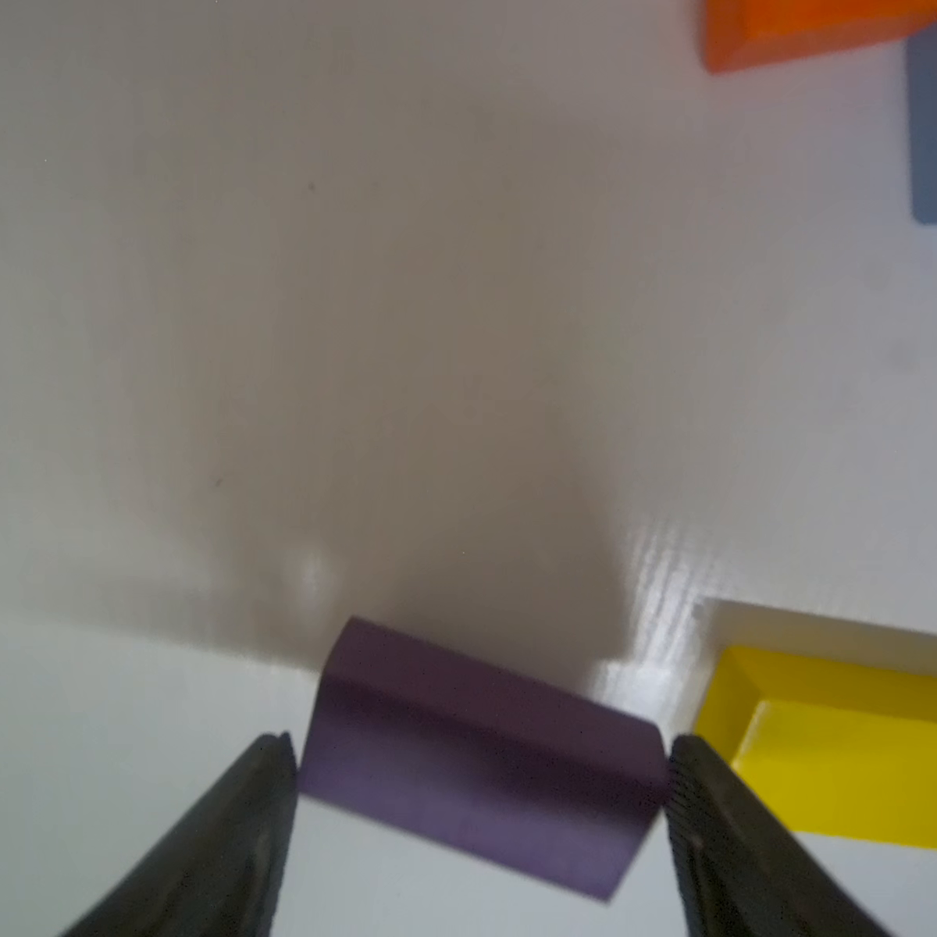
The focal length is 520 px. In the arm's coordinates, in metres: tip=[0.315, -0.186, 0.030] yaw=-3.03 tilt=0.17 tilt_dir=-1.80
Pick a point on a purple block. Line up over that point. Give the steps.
Purple block: at (454, 749)
Spot straight below the gripper: (482, 763)
Error right in the picture ≈ -0.005 m
Error up in the picture ≈ 0.009 m
Picture right, in the arm's axes = (cos(yaw), sin(yaw)) = (cos(-3.03), sin(-3.03)) = (-0.994, -0.111)
Picture up, in the arm's axes = (-sin(yaw), cos(yaw)) = (0.111, -0.994)
Move = error right × picture right + error up × picture up = -0.005 × (-0.994, -0.111) + 0.009 × (0.111, -0.994) = (0.006, -0.008) m
New position = tip + move = (0.315, -0.186) + (0.006, -0.008) = (0.321, -0.194) m
Length of the move = √(0.006² + (-0.008)²) = 0.010 m
Lined up before moving (within 0.02 m)? 0.010 < 0.02, so yes
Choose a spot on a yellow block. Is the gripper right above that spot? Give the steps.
Yellow block: at (885, 756)
Spot straight below the gripper: (482, 763)
Error right in the picture ≈ 0.077 m
Error up in the picture ≈ -0.003 m
Picture right, in the arm's axes = (cos(yaw), sin(yaw)) = (cos(-3.03), sin(-3.03)) = (-0.994, -0.111)
Picture up, in the arm's axes = (-sin(yaw), cos(yaw)) = (0.111, -0.994)
Move = error right × picture right + error up × picture up = 0.077 × (-0.994, -0.111) + (-0.003) × (0.111, -0.994) = (-0.077, -0.006) m
New position = tip + move = (0.315, -0.186) + (-0.077, -0.006) = (0.238, -0.192) m
Length of the move = √((-0.077)² + (-0.006)²) = 0.077 m
Lined up (within 0.02 m)? 0.077 ≥ 0.02, so no
